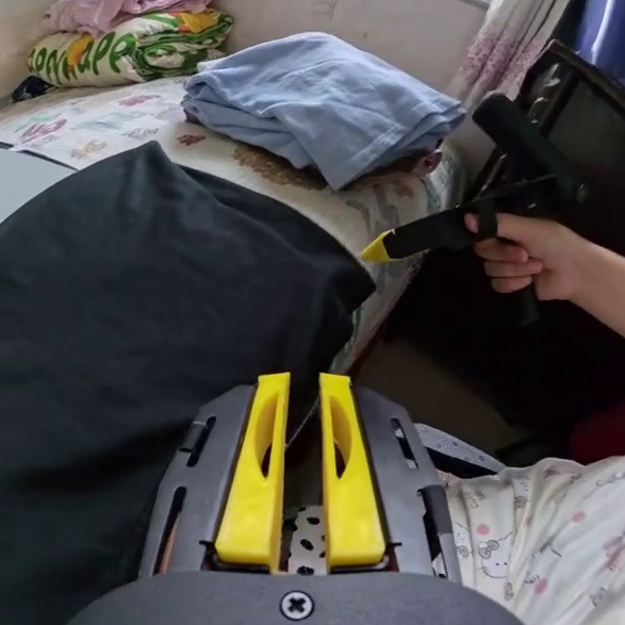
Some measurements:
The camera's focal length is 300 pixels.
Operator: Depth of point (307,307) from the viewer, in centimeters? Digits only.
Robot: 34.2
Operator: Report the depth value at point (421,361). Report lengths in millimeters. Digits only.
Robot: 1275
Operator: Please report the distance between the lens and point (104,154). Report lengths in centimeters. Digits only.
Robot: 54.3
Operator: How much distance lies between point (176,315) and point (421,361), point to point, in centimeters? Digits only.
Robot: 118.8
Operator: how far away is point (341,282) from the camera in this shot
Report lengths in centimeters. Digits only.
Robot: 41.6
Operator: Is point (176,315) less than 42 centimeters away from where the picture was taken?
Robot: yep
